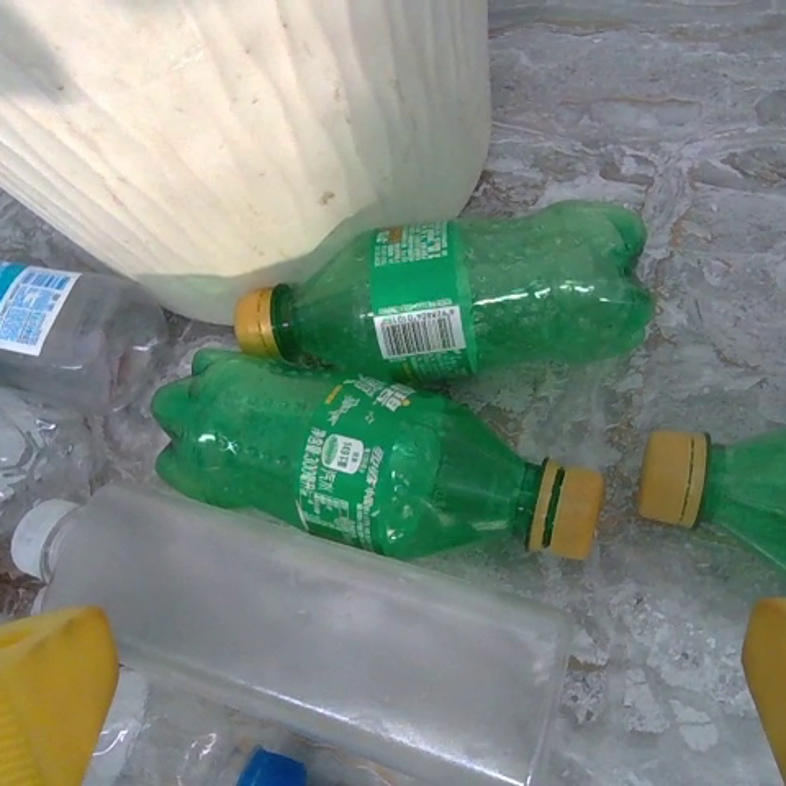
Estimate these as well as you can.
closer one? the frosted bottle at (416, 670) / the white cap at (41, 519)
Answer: The frosted bottle, I think.
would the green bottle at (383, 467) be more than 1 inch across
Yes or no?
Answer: Yes.
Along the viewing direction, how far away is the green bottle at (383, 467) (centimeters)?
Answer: 20.1 centimeters or so.
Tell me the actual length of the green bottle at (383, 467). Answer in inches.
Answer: My estimate is 6.3 inches.
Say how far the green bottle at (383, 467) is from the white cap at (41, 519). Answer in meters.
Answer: The distance is about 0.137 meters.
